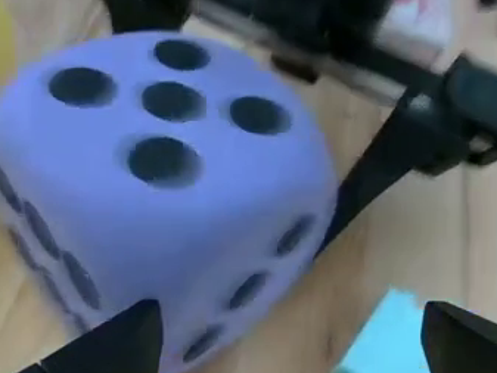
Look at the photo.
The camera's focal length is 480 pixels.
If this photo were flipped top-to-bottom, would the blue block seen at (382, 372) be to the right or left of the purple die seen at (160, 164)?
right

Would a small pan to the right move the blue block seen at (382, 372) closer to the edge of the picture?
no

If this photo were printed on thin paper and viewed from the front, which side would the purple die seen at (160, 164) be on, right or left?
left

